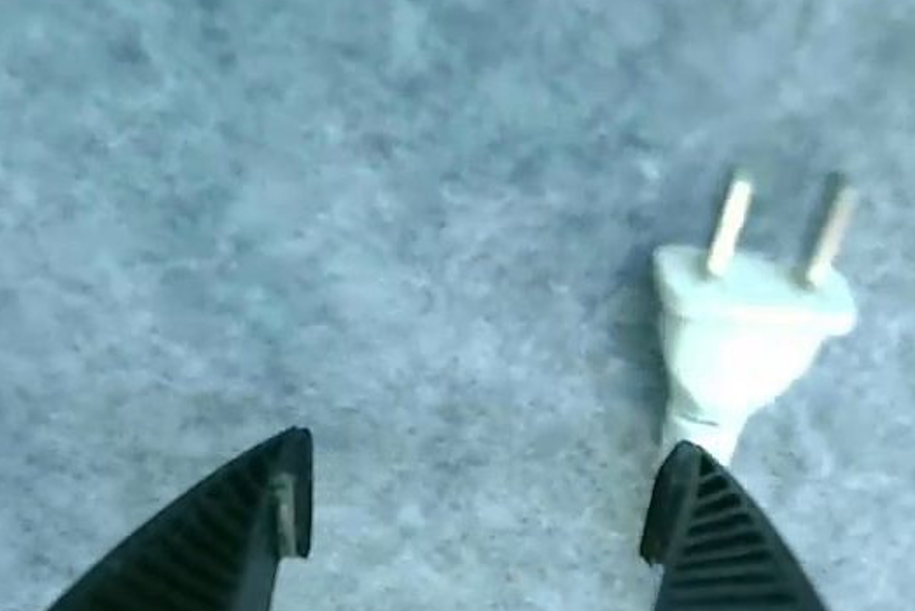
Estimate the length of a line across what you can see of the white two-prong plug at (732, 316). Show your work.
Actual size ~ 2.7 cm
Opposite edges: (659, 318), (856, 315)
Size in the image = sqrt((856 - 659)**2 + (318 - 315)**2) = 197 px
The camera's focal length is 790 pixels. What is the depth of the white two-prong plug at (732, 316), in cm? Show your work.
Depth = focal length * actual size / size in the image = 790 * 2.7 / 197 = 10.8 cm
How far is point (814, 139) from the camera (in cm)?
10.0
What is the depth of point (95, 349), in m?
0.120
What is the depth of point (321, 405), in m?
0.124
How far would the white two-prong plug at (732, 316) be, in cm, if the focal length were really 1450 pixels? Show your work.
Depth = focal length * actual size / size in the image = 1450 * 2.7 / 197 = 19.9 cm
